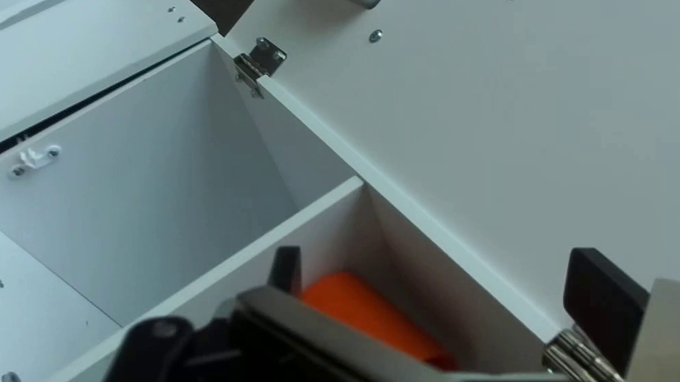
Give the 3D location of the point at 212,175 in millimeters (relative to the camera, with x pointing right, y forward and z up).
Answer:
(-130, 510, 16)

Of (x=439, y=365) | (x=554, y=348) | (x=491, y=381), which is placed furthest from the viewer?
(x=439, y=365)

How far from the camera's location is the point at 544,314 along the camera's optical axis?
203mm

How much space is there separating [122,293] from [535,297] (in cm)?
45.1

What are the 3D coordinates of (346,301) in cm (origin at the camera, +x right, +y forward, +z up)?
(0.4, 27.8, -6.2)

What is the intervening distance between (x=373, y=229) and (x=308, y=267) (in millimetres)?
45

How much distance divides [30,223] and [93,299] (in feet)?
0.362

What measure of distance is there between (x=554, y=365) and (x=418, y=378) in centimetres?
13.4

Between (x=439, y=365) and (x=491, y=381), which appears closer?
(x=491, y=381)

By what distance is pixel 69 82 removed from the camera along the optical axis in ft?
1.384

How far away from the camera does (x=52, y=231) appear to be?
459 mm

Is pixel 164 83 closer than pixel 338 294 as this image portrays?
No

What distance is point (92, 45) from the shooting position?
1.506 feet

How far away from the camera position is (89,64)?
0.435m

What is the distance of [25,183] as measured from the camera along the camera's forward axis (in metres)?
0.425

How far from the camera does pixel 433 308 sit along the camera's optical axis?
30.0 centimetres

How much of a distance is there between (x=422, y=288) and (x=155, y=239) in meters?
0.329

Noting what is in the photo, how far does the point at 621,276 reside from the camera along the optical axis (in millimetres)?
139

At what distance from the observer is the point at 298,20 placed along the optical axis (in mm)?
393

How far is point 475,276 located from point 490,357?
6.5cm

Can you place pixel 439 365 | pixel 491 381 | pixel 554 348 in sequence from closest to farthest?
pixel 491 381, pixel 554 348, pixel 439 365

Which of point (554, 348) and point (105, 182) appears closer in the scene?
point (554, 348)

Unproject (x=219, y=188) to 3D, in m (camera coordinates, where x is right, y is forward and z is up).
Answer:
(-0.126, 0.521, 0.002)
